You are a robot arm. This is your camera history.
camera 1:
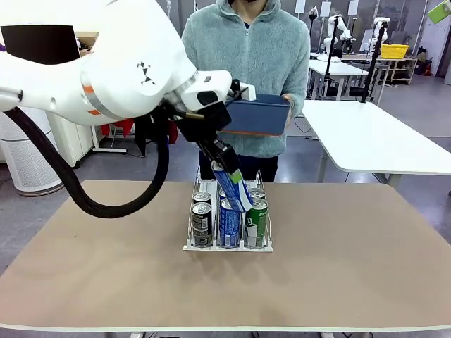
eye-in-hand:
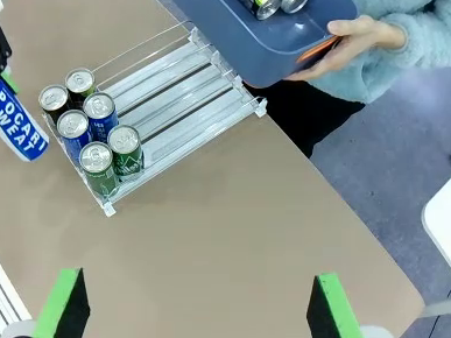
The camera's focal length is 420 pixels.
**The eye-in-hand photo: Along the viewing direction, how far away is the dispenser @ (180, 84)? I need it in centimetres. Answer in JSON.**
{"result_cm": 84.7}

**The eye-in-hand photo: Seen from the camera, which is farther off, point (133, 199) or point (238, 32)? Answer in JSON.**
{"result": "point (133, 199)"}

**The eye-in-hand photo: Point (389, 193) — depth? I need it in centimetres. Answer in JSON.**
{"result_cm": 185.9}

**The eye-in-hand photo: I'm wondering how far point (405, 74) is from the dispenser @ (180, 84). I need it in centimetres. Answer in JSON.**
{"result_cm": 172.2}

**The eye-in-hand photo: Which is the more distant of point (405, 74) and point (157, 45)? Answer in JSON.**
{"result": "point (405, 74)"}

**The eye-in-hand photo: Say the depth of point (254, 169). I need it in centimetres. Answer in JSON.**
{"result_cm": 80.3}

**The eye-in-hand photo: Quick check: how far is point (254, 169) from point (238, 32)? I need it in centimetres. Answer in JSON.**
{"result_cm": 31.5}

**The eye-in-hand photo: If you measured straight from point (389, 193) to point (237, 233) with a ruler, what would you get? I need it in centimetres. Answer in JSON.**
{"result_cm": 133.7}

